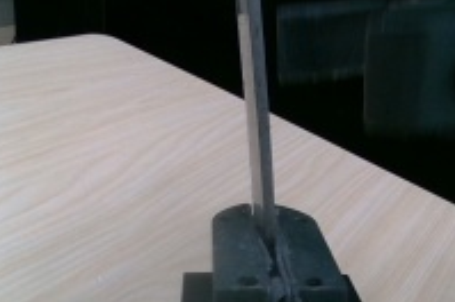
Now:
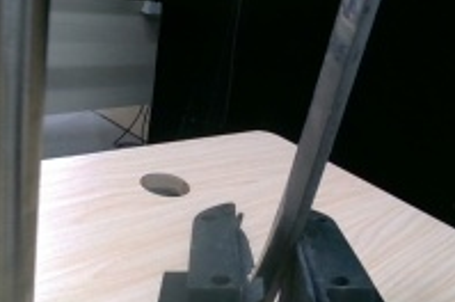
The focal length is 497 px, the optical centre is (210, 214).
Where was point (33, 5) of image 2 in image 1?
moved
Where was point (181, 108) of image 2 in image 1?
[50, 24]
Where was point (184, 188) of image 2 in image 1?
out of view
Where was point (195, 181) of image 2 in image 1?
out of view
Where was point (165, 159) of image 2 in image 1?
out of view
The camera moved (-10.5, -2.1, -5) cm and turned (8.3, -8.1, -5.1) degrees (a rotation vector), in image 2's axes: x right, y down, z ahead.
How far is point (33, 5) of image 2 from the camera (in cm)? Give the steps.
Match in image 1: it moved, so can't triangulate
Depth by eye ~ 10.1 cm
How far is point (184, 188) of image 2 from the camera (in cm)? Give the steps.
Match in image 1: out of view, so can't triangulate
Depth by eye ~ 48.5 cm
